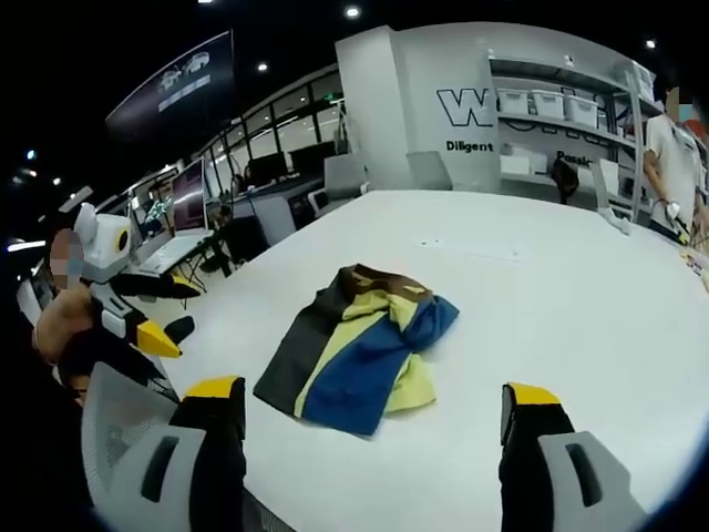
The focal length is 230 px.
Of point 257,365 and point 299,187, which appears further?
point 299,187

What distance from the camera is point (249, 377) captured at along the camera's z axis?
297mm

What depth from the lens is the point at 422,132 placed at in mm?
2272

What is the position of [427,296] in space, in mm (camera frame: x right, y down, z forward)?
(87, 28, 335)

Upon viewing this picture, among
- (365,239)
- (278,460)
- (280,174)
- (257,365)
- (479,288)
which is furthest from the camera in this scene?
(280,174)

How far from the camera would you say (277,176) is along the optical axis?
274.5 centimetres

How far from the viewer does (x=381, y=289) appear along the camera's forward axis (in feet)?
1.181

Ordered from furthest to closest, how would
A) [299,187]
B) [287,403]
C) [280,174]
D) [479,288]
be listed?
[280,174], [299,187], [479,288], [287,403]

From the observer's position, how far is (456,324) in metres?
0.331

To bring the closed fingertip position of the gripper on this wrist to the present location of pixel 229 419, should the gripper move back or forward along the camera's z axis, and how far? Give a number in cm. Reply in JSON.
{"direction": "back", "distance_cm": 6.3}

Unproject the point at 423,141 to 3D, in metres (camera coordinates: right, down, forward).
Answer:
(0.652, -1.575, 2.326)

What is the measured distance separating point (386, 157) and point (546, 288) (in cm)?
244.4

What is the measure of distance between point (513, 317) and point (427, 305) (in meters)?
0.150

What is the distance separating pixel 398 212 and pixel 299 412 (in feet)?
2.428

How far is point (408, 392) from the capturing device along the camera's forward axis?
0.780ft

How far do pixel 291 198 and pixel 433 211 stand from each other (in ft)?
5.662

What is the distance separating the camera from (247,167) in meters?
2.446

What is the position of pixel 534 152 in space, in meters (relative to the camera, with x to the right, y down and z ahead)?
(1.594, -1.192, 1.567)

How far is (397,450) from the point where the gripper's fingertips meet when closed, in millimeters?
140

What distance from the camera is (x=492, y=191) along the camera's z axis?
225.3cm

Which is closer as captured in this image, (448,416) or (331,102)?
(448,416)

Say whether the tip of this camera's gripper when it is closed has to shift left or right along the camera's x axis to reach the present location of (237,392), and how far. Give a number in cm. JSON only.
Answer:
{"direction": "left", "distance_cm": 7.0}

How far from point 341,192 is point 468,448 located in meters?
2.407

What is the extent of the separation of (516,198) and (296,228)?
195.4cm

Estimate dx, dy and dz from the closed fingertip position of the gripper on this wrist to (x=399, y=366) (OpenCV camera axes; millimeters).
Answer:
(27, 51, 136)

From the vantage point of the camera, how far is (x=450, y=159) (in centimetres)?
231.1

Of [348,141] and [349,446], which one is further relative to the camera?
[348,141]
